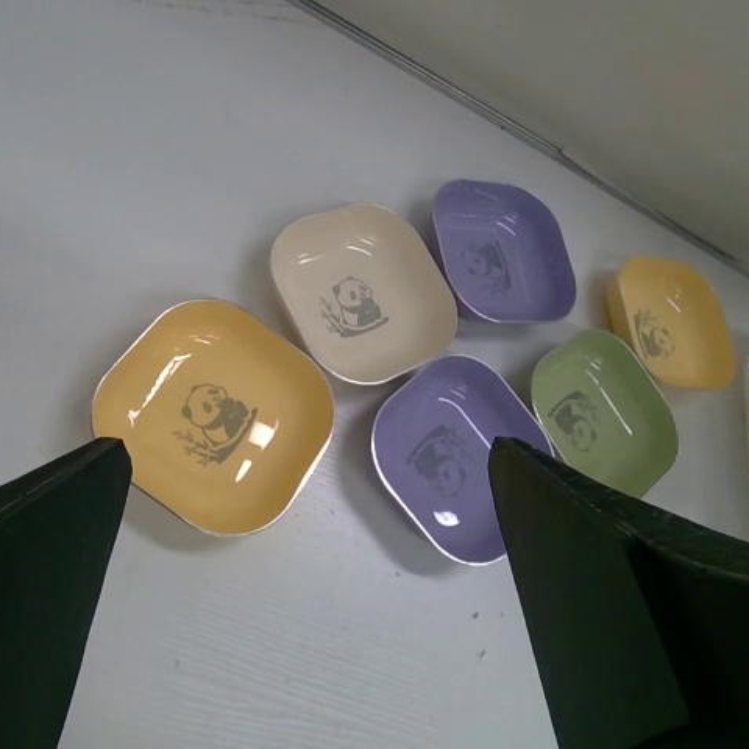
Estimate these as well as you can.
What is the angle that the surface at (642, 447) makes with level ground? approx. 42°
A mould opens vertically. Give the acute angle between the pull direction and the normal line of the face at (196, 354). approx. 19°
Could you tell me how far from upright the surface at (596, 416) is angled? approx. 88°
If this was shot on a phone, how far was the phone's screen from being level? approx. 33°
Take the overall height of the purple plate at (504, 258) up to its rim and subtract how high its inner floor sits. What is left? approx. 3 centimetres
